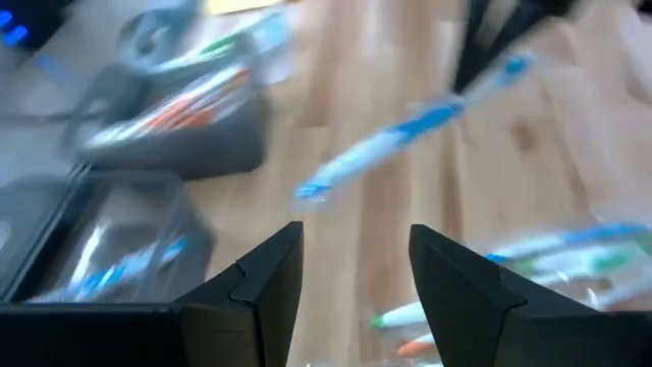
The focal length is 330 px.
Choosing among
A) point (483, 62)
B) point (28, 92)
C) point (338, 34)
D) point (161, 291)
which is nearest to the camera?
point (483, 62)

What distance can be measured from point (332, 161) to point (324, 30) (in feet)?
0.82

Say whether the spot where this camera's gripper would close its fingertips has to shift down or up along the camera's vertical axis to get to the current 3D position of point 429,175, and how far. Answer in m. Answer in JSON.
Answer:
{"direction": "up", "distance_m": 0.029}

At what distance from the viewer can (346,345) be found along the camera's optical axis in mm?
245

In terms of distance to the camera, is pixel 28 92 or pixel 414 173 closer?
pixel 414 173

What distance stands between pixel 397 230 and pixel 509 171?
0.12 metres

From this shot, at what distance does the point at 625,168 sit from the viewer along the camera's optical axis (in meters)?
0.28

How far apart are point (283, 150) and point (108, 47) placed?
114.37 inches

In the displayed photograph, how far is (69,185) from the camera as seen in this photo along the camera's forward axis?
1.127 ft

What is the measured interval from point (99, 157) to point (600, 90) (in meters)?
0.51

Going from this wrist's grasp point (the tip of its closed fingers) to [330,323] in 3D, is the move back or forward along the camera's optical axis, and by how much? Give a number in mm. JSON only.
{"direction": "forward", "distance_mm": 147}

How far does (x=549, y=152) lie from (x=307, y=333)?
0.884ft

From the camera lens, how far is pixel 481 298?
66 millimetres

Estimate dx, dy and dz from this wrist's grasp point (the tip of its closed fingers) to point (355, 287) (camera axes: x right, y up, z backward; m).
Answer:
(0.012, -0.063, -0.159)

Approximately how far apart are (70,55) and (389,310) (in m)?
3.31

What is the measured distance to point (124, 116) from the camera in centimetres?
39.6

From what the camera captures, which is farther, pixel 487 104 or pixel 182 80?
pixel 182 80

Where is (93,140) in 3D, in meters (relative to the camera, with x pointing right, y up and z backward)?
(-0.236, 0.047, -0.328)

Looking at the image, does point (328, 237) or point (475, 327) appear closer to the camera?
point (475, 327)

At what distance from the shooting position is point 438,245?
0.290 ft

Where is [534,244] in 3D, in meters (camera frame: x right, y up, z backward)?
(0.162, -0.045, -0.257)

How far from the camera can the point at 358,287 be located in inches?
10.53

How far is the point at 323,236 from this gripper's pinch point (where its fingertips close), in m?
0.19

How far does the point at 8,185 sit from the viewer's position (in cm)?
30.0

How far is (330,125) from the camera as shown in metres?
0.38

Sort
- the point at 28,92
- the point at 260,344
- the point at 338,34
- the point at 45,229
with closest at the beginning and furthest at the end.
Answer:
the point at 260,344 < the point at 45,229 < the point at 338,34 < the point at 28,92

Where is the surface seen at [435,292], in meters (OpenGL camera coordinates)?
(0.028, -0.028, -0.087)
